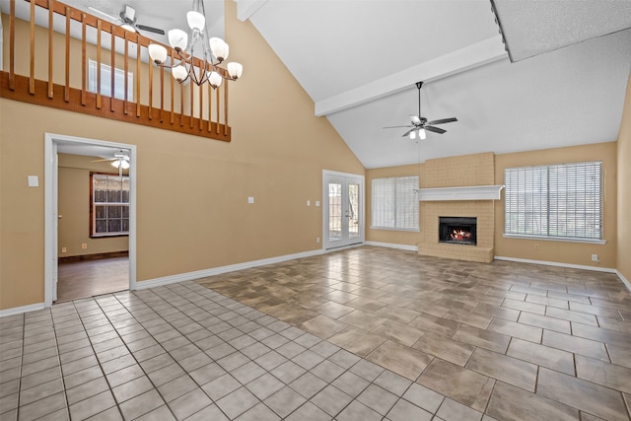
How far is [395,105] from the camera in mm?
5883

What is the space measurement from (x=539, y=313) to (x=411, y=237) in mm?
4470

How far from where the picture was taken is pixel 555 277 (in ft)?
15.1

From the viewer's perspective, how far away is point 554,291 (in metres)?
3.88

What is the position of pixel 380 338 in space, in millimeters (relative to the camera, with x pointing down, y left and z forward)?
(1196, -603, 2508)

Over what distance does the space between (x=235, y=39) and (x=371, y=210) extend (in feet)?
18.7

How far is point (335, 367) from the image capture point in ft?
6.82

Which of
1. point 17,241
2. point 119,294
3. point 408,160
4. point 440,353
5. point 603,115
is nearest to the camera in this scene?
point 440,353

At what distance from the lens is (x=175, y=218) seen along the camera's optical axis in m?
4.38

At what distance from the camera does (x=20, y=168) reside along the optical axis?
3.13 m

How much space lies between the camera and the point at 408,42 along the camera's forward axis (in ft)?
15.0

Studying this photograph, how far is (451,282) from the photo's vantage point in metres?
4.33

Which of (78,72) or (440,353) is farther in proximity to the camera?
(78,72)

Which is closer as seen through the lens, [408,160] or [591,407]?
[591,407]

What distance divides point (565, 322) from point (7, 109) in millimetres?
6604

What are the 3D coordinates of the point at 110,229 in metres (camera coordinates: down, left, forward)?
(0.48, 5.27, 6.93)

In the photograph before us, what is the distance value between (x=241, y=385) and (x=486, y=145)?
6.57 m

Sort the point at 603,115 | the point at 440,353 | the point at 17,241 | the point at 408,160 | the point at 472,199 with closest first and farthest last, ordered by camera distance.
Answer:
1. the point at 440,353
2. the point at 17,241
3. the point at 603,115
4. the point at 472,199
5. the point at 408,160

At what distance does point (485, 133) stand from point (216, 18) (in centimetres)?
600

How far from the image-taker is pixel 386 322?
284cm

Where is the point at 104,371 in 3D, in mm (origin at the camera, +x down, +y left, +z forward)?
(1219, 1604, 2037)

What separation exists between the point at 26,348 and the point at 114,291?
164 cm
